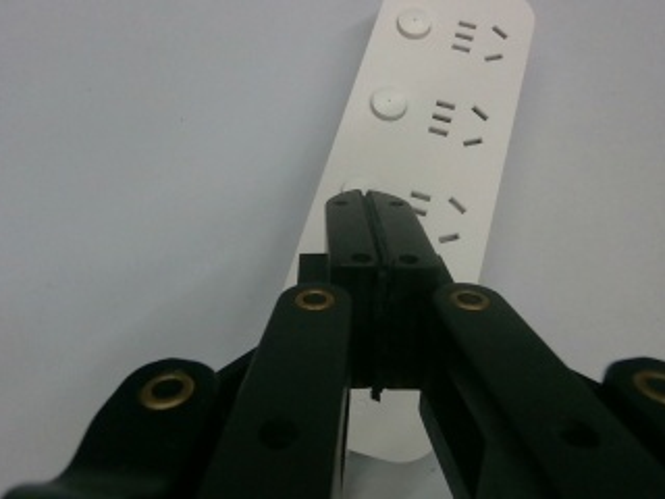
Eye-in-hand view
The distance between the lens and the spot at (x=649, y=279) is 19.5 centimeters.
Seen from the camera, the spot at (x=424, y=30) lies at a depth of 19.3 centimeters.
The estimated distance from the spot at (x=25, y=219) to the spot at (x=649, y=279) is 27.8 centimeters.
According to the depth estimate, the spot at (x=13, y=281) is 19.4 centimeters from the camera.
